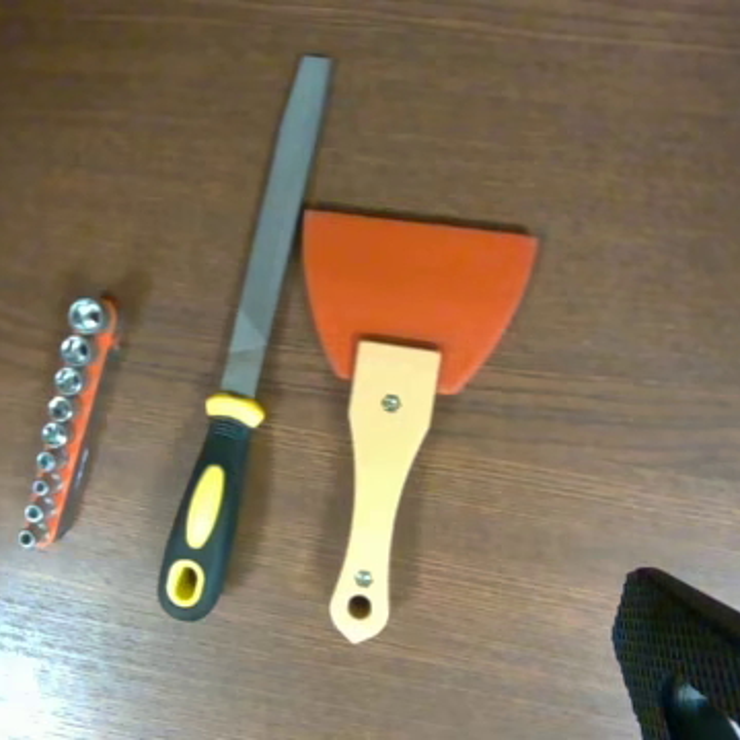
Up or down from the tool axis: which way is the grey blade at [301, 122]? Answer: It's up in the gripper's frame.
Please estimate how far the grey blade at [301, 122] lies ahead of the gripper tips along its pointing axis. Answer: It's 240 millimeters.
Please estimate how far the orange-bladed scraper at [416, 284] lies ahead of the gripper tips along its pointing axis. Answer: It's 199 millimeters.
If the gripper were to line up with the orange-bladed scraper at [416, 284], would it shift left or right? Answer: Right, as far as I can tell.
